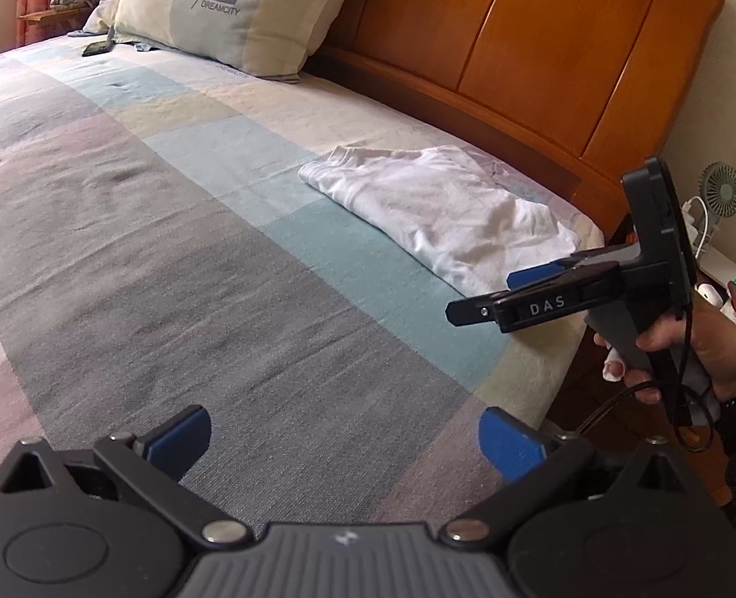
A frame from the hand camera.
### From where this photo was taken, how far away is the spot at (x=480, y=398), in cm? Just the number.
29.5

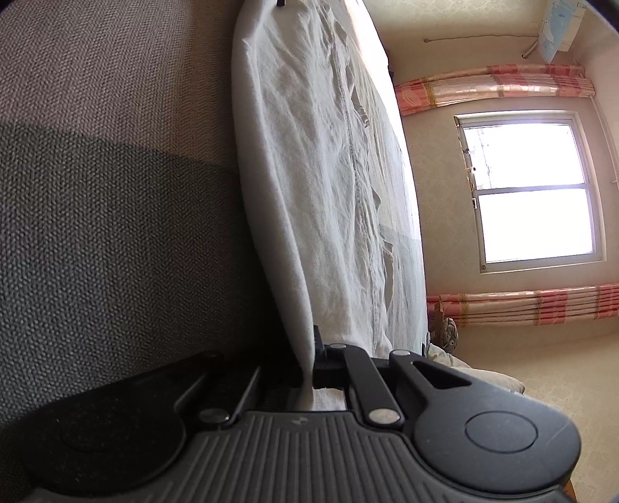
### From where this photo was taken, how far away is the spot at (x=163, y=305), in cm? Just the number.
9.4

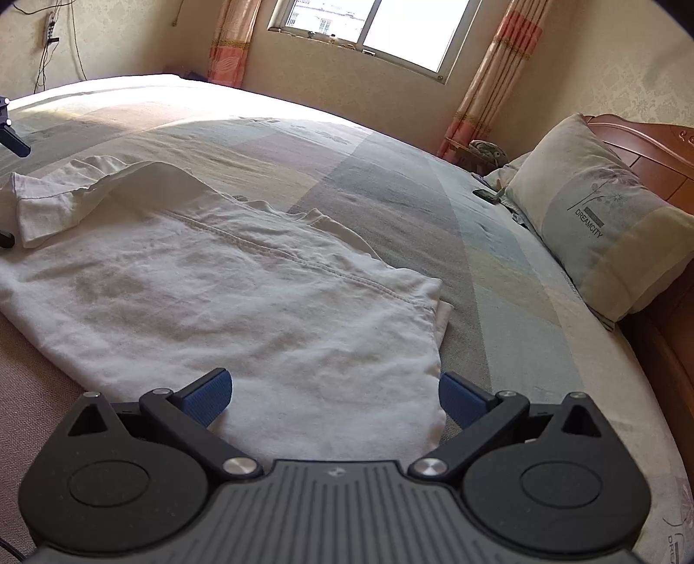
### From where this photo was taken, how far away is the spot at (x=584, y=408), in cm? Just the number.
6.7

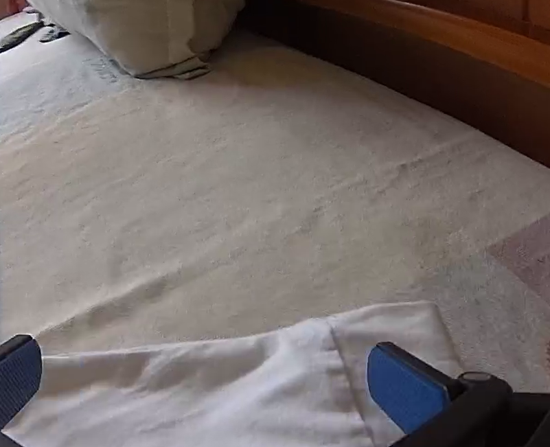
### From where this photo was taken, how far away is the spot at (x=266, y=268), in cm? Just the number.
24.9

